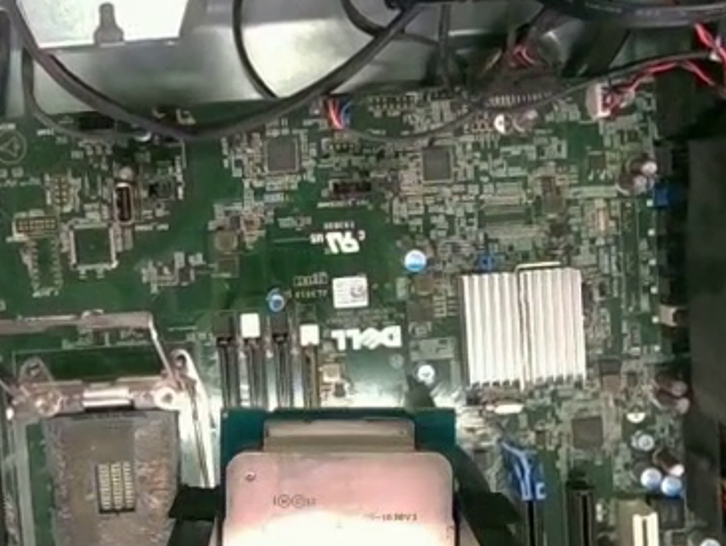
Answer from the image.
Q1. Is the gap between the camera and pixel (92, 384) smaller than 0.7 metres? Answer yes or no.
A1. yes

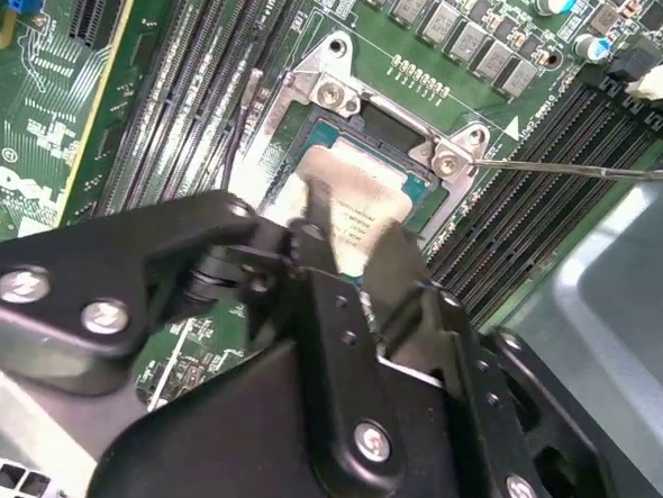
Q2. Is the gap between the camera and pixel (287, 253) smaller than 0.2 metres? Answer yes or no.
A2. yes

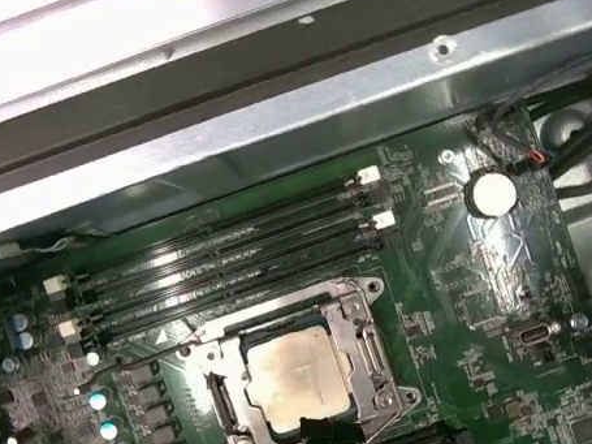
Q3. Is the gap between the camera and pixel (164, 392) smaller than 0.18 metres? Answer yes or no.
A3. no

